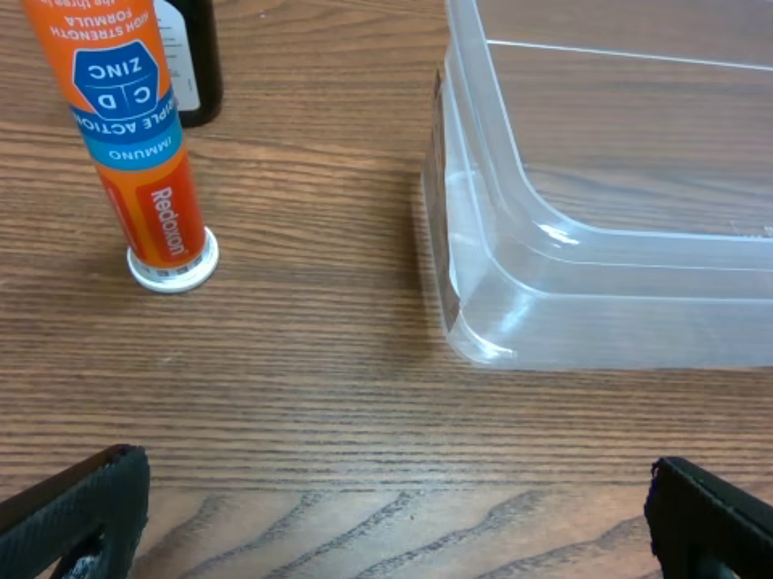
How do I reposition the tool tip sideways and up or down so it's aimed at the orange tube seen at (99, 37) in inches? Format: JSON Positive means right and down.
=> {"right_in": -2.6, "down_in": -2.8}
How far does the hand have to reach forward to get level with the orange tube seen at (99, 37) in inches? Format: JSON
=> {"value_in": 2.4}
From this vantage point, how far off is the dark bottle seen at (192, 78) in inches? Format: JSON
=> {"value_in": 8.9}
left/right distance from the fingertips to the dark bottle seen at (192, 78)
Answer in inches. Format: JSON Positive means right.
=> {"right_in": -3.5}
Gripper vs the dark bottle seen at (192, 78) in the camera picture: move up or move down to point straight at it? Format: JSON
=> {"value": "up"}
